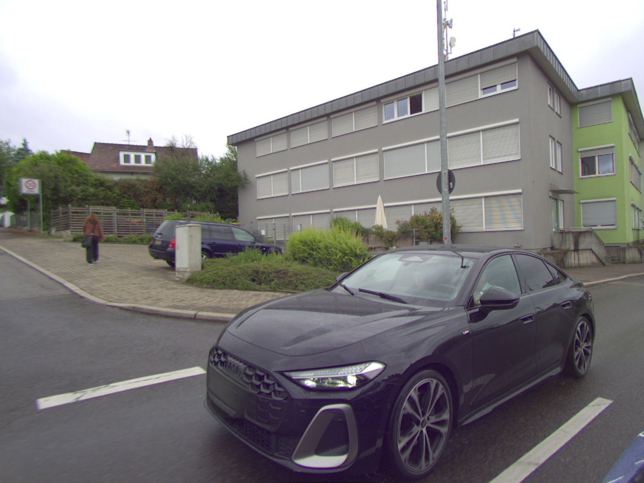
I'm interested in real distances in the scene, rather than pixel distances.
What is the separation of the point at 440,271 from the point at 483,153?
1699 centimetres

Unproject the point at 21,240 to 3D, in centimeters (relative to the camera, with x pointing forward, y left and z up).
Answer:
(2194, 1618, 7)

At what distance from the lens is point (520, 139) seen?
18508 millimetres

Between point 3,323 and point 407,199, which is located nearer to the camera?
point 3,323

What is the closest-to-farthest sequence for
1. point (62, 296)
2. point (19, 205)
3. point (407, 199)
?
point (62, 296), point (407, 199), point (19, 205)

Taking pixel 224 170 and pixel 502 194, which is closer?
pixel 502 194

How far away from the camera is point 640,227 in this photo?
29.6 metres

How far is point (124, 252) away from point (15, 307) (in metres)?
9.94

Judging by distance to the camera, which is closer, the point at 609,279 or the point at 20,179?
the point at 609,279

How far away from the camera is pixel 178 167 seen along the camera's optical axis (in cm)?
3052

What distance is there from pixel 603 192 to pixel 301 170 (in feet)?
64.1

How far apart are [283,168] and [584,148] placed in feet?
65.8

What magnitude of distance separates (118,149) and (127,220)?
660 inches

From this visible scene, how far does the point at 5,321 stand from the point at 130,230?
2108cm

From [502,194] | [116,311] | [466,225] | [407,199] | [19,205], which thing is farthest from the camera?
[19,205]

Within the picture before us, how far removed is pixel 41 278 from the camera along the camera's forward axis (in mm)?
10461

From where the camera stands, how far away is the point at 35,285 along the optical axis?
9.44m

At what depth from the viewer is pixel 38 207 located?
25.4 metres

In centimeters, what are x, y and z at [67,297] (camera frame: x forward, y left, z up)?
(830, 520, -110)

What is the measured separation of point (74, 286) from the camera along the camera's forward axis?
9.41m

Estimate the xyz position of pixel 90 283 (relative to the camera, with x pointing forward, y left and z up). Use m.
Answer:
(9.64, 5.49, -0.97)

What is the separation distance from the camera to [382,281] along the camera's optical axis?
4.66m

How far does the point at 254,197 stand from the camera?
31.9 meters
